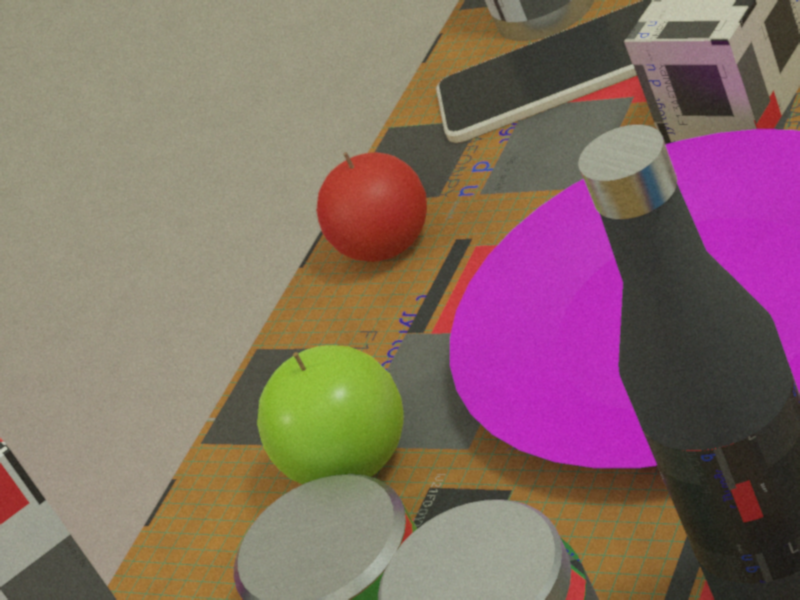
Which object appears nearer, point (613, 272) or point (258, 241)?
point (613, 272)

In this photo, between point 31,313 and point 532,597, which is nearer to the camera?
point 532,597

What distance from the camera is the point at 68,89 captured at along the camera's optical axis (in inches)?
134.64

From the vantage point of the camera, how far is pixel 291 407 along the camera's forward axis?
88.4 cm

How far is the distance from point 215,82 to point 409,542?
2570mm

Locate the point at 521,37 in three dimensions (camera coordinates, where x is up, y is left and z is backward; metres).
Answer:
(0.166, -0.077, -1.181)

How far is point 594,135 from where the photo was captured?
1.072 m

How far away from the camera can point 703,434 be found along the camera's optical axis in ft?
2.215

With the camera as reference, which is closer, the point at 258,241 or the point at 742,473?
the point at 742,473

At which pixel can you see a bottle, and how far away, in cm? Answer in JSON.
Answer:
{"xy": [701, 375], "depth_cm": 66.2}

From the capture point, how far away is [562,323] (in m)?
0.947

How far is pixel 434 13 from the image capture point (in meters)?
3.110

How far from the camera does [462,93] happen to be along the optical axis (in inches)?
45.12

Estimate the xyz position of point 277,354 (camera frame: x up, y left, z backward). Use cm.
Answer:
(-3.0, 6.7, -102.8)

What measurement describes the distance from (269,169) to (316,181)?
114mm

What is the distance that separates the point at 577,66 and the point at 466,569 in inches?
19.56

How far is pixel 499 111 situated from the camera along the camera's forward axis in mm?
1114

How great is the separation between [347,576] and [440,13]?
2.360 metres
